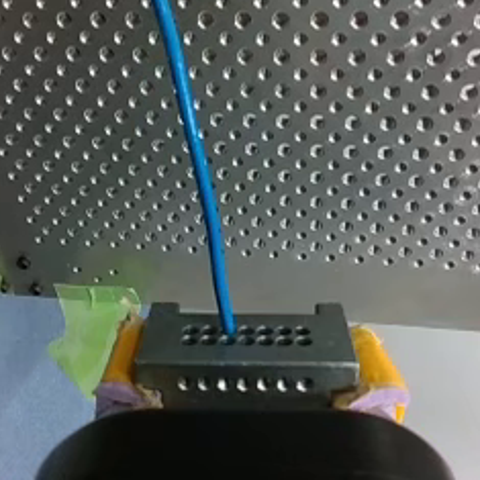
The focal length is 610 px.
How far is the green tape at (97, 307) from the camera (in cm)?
49.1
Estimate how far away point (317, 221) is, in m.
0.417
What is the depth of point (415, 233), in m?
0.405
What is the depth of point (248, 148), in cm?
38.2
